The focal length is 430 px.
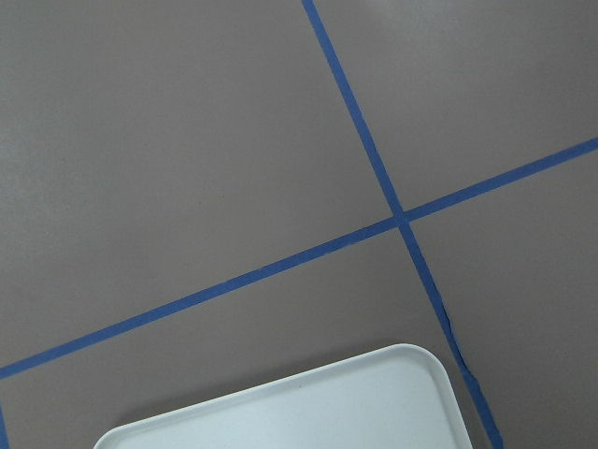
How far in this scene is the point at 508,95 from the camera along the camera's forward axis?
39.2 centimetres

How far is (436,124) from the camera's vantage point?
0.40 m

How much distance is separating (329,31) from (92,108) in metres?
0.25

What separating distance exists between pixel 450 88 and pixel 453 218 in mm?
121

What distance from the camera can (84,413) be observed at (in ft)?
1.26

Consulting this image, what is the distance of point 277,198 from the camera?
39.9 cm

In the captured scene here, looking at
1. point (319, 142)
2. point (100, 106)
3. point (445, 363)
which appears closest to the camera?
point (445, 363)

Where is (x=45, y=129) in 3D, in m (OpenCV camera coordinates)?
(-0.256, -0.098, 0.437)

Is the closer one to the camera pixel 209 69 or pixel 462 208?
pixel 462 208

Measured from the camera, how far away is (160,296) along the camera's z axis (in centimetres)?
39.5

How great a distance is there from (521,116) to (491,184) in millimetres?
69

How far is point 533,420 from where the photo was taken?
13.60 inches

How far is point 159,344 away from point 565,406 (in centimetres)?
34.2

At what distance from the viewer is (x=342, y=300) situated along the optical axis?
377 mm

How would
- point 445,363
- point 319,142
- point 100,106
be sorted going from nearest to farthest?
point 445,363 → point 319,142 → point 100,106

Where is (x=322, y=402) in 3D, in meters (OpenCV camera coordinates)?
(0.019, 0.147, 0.364)

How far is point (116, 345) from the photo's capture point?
392 millimetres

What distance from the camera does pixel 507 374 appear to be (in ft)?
1.16

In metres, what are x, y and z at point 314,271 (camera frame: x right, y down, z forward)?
(0.013, 0.039, 0.384)

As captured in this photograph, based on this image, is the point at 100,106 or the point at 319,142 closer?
the point at 319,142

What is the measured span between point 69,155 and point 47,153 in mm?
24

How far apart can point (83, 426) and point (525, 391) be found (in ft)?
1.24
